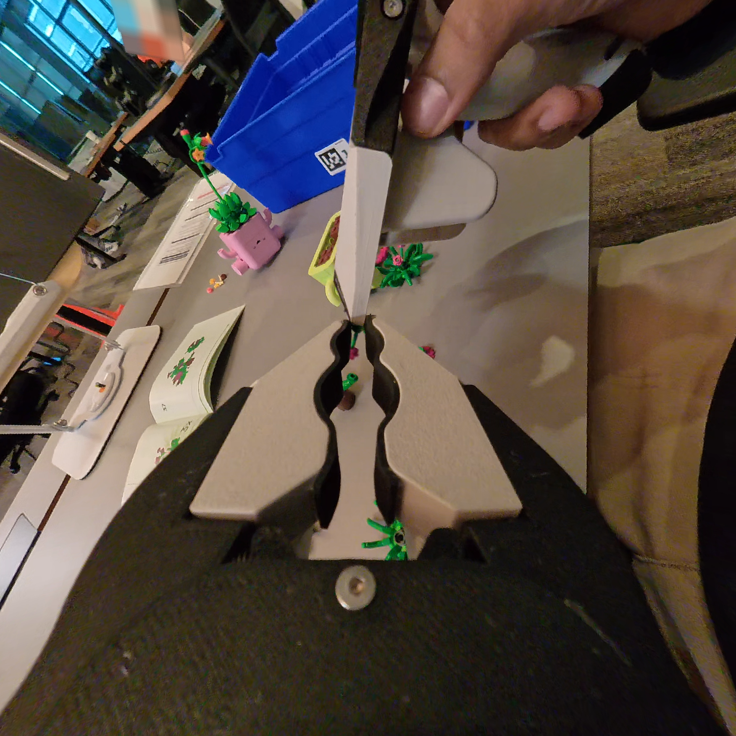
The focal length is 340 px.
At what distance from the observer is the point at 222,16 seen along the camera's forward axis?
75.14 inches

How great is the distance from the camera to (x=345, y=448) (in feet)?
0.766

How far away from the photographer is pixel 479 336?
212 mm

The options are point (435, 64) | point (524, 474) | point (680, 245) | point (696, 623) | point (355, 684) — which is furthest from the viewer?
point (680, 245)

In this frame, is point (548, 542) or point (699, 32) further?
point (699, 32)

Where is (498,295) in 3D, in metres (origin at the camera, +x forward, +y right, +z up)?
(0.217, 0.084, 0.047)

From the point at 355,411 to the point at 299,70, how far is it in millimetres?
490

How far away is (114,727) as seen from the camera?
0.039 m

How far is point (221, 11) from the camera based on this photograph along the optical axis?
6.749 feet

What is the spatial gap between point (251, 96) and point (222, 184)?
0.235 meters

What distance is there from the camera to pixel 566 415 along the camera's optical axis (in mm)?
170

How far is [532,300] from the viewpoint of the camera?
203mm

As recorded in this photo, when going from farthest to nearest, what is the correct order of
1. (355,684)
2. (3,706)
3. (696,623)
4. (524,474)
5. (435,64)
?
1. (3,706)
2. (696,623)
3. (435,64)
4. (524,474)
5. (355,684)

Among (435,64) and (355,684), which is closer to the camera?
(355,684)

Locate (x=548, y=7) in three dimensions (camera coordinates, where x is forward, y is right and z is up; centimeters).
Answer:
(10.1, 5.5, 11.1)

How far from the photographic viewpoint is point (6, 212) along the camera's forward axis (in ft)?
1.153

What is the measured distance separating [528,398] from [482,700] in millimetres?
160

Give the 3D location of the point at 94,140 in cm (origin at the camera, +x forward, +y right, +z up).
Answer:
(359.7, -301.1, 250.5)

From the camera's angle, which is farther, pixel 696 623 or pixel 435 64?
pixel 696 623

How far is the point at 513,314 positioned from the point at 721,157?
1.098 m

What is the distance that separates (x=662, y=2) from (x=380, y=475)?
182 millimetres

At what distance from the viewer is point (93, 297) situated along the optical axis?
3.667 metres

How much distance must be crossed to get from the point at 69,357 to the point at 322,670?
4285mm
